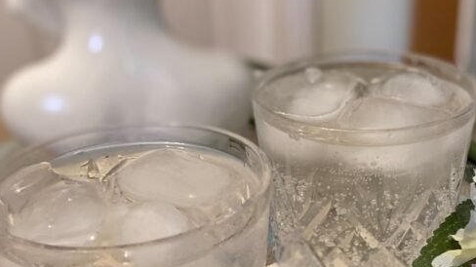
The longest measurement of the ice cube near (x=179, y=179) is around 38 mm.
